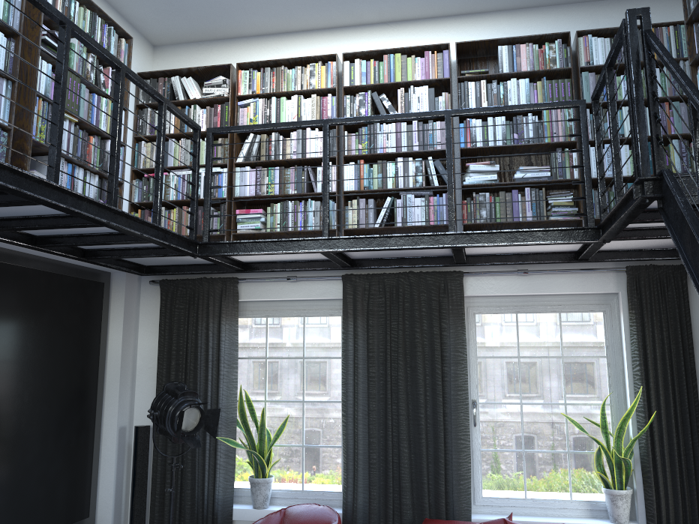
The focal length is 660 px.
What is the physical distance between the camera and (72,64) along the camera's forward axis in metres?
4.28

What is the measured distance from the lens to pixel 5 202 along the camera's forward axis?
3.04m

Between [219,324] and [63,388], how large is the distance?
47.9 inches

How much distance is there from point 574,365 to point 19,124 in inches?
162

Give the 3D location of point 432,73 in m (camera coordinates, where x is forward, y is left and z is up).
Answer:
(5.12, -0.65, 1.47)

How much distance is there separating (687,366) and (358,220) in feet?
8.29

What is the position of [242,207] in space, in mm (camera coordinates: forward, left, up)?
(5485, 885, 454)

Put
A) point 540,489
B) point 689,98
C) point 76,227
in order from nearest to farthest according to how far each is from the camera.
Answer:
1. point 689,98
2. point 76,227
3. point 540,489

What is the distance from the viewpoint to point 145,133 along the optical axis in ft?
18.2

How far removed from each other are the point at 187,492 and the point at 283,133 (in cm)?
293

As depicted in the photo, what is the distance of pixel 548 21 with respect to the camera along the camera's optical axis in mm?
5275

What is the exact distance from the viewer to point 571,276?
4969 millimetres

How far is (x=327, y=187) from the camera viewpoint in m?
4.46

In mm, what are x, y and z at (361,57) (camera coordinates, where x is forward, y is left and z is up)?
(5336, -95, 1664)

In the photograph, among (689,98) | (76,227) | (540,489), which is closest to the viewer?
(689,98)

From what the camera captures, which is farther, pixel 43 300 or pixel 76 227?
pixel 43 300

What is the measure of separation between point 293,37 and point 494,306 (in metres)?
2.85

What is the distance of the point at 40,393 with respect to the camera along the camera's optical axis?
14.9 ft

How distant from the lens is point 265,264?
5.40 metres

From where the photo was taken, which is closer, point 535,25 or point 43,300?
point 43,300

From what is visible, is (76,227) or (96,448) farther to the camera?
(96,448)

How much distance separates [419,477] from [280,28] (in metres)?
3.81

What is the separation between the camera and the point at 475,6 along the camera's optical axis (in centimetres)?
529
